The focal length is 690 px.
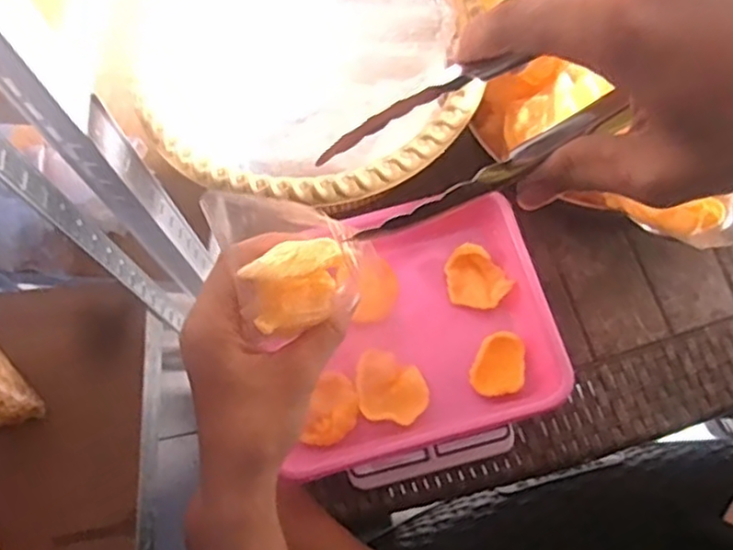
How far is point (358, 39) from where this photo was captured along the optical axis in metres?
0.593

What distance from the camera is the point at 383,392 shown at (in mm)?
502

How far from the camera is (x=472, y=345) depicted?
0.517 metres

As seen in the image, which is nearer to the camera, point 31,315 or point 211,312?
point 211,312

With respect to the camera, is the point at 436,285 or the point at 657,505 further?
the point at 657,505

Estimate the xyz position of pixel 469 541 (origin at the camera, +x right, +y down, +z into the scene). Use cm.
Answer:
(9.3, 24.0, 62.0)

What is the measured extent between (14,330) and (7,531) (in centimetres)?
20.7

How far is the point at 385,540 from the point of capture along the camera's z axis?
0.649m

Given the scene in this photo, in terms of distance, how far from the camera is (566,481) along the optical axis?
0.650 metres

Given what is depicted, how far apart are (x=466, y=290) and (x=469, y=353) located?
0.165 ft

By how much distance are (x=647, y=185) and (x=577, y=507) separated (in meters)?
0.474

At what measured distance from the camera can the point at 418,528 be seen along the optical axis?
25.60 inches

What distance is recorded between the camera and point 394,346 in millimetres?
520

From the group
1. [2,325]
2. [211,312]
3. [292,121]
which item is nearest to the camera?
[211,312]

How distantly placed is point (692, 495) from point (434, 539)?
0.763 ft

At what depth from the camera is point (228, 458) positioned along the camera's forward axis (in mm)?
348

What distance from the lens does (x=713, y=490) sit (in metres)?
0.609

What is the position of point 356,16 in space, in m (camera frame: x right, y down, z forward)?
(-0.009, -0.226, 0.604)

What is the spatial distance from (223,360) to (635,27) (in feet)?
0.789

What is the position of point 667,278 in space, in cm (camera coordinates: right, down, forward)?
(25.2, 0.3, 57.2)

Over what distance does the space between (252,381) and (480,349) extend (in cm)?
21.6

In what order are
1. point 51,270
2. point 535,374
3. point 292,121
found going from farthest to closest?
point 51,270, point 292,121, point 535,374
